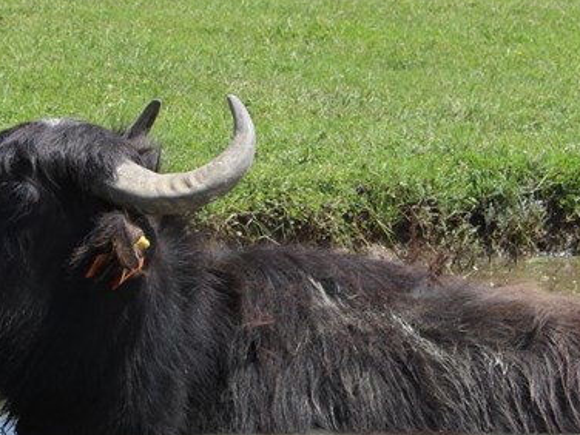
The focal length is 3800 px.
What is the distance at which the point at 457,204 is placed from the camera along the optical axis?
17287 millimetres

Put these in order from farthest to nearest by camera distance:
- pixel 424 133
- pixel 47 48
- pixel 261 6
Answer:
pixel 261 6 → pixel 47 48 → pixel 424 133

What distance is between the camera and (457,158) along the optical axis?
18.0 m

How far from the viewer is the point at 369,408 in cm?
1277

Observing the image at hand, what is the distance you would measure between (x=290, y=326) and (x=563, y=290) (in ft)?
13.5

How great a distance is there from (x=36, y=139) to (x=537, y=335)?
2.17m

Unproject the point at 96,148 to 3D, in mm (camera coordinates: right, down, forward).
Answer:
(-593, -210, 11639)

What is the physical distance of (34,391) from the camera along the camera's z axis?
1218cm

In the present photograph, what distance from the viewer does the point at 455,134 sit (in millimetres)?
19344

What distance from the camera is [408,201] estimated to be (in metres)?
17.2

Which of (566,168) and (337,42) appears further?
(337,42)

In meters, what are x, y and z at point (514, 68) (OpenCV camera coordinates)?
(1.42, -0.94, 24.10)

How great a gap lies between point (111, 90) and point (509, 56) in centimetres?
452

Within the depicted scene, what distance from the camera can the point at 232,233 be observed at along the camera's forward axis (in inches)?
647

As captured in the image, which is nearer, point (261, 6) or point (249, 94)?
point (249, 94)

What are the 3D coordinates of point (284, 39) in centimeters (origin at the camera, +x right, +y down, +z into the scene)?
(-4, -119, 2541)

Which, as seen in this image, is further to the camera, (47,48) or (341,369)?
(47,48)

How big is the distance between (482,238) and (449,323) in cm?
461

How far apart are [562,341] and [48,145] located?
2.25 metres

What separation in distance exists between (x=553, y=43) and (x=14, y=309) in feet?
47.6

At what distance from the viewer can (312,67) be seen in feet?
76.6

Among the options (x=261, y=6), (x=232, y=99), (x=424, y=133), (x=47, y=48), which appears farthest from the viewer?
(x=261, y=6)

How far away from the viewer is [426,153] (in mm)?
18260
